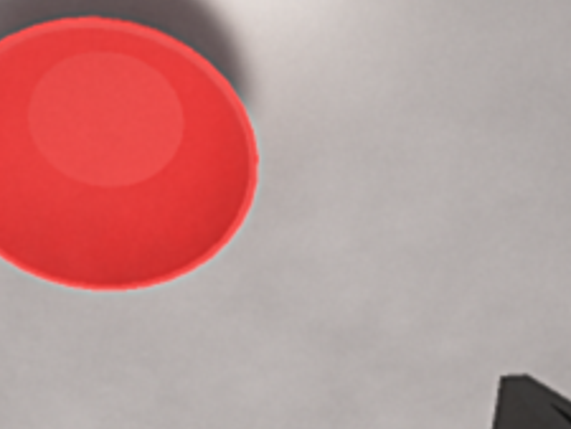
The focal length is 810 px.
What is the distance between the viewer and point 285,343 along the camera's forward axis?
1.314 ft

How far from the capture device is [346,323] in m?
0.40

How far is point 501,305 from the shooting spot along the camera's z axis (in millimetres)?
395

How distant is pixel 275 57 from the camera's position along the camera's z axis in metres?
0.31

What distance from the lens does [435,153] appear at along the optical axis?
1.114 ft

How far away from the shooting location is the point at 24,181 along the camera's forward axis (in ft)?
1.04

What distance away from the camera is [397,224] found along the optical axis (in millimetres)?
361

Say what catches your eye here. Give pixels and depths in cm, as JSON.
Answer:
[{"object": "bowl", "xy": [97, 153], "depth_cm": 32.3}]

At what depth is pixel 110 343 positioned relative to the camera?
1.291ft

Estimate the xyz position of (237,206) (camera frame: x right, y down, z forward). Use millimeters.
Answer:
(-18, -3, 305)
